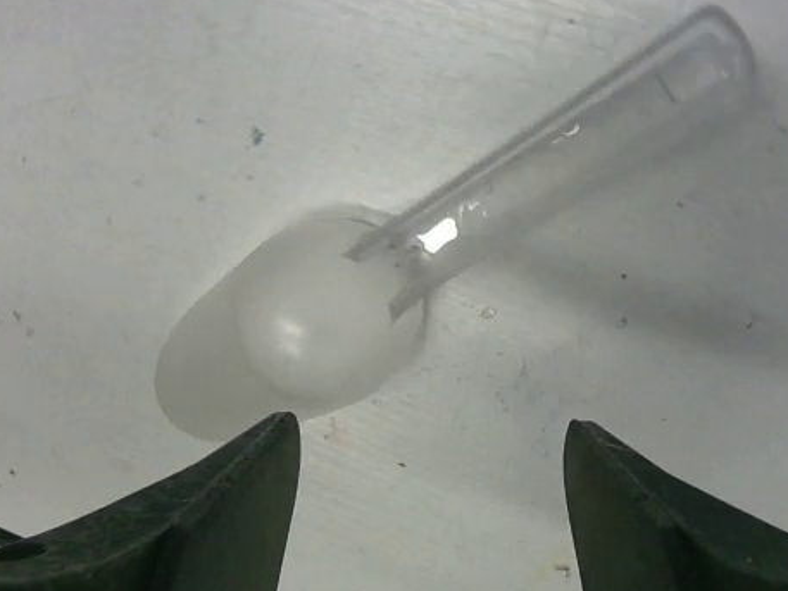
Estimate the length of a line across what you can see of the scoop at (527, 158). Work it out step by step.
True span: about 23.7 cm
Edges: (176, 425), (722, 11)
Apparent span = sqrt((722 - 176)^2 + (425 - 11)^2) = 685 px
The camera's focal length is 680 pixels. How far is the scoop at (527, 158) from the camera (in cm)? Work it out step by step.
Distance = focal length * true span / apparent span = 680 * 23.7 / 685 = 23.5 cm
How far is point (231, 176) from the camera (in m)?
0.226
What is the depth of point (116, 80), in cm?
22.2
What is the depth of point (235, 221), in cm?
23.2
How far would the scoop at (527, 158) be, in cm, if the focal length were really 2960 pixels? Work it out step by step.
Distance = focal length * true span / apparent span = 2960 * 23.7 / 685 = 102.4 cm
